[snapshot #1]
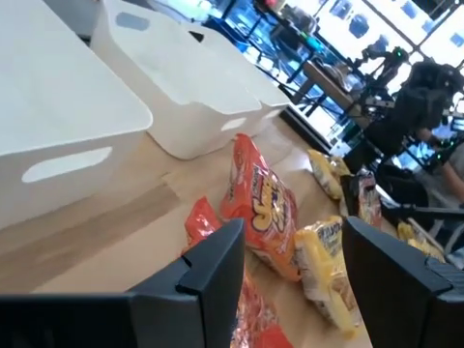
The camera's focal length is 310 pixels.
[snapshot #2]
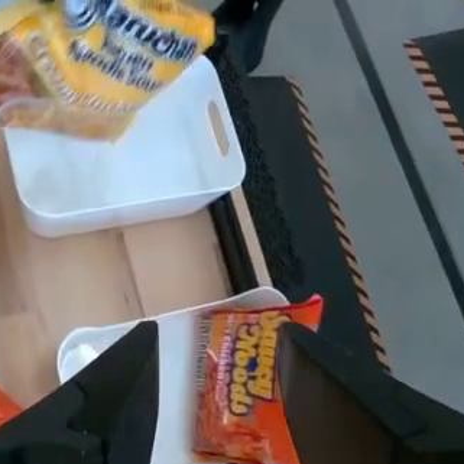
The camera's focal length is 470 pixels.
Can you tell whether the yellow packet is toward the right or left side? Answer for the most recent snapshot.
left
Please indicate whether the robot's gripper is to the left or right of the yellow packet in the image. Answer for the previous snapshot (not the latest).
left
